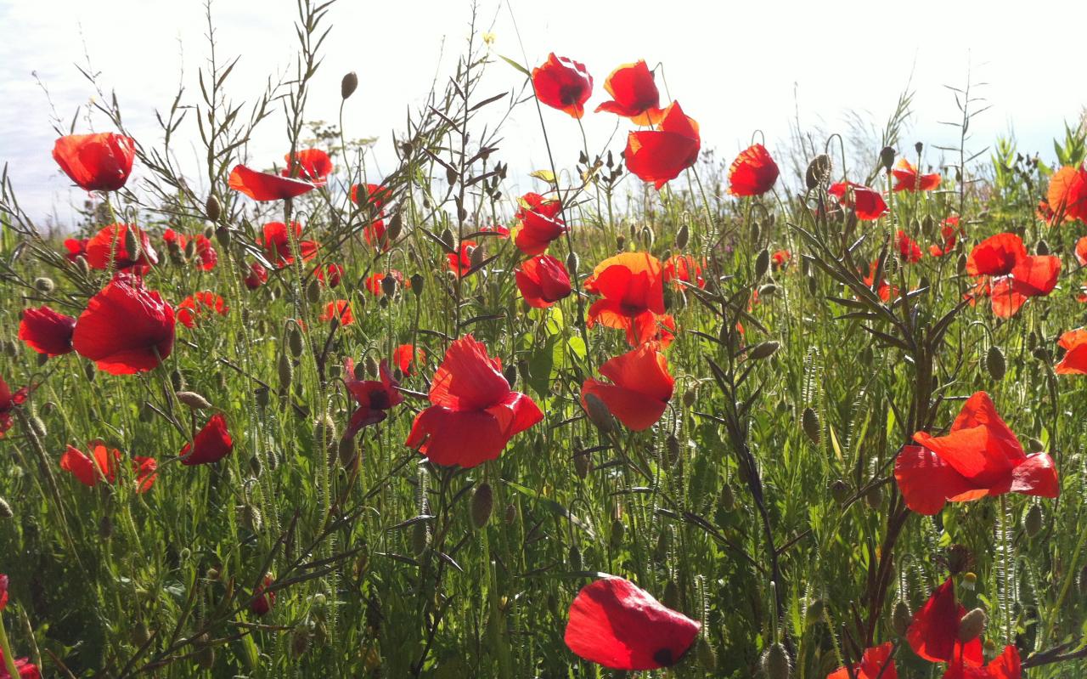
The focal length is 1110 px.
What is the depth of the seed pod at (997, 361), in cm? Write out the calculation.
Edge pixels: (995, 345), (995, 381)
True size ~ 2.2 cm
Apparent size = 381 - 345 = 36 px
Distance from the camera = focal length * true size / apparent size = 1110 * 2.2 / 36 = 67.8 cm
